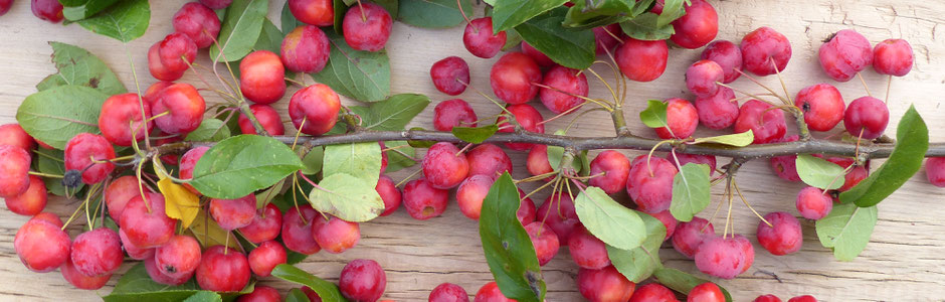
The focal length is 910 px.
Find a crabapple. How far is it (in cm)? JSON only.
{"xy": [845, 54], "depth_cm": 47.6}
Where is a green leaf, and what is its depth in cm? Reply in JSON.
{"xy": [243, 166], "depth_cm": 40.4}
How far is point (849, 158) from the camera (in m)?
0.473
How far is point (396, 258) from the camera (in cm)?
47.9
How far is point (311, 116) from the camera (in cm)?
42.8
